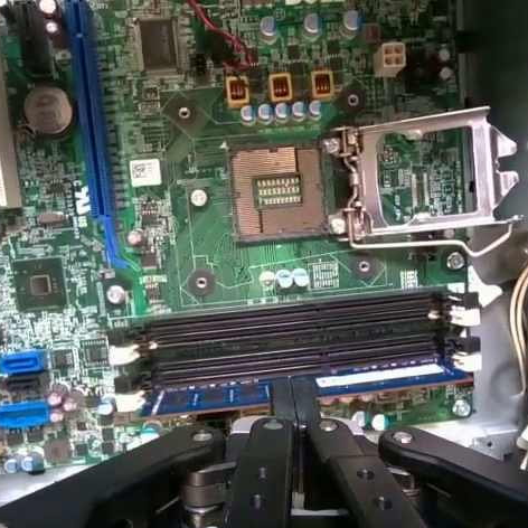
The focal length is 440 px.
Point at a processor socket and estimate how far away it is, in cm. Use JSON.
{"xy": [280, 190], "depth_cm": 19.8}
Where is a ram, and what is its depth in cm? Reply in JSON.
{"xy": [208, 396], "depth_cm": 18.5}
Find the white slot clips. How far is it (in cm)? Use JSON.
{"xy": [465, 360], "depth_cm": 19.4}
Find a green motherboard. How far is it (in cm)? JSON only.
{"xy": [181, 281], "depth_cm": 20.1}
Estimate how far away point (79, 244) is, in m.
0.196
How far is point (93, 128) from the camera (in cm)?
18.5
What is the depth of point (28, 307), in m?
0.197
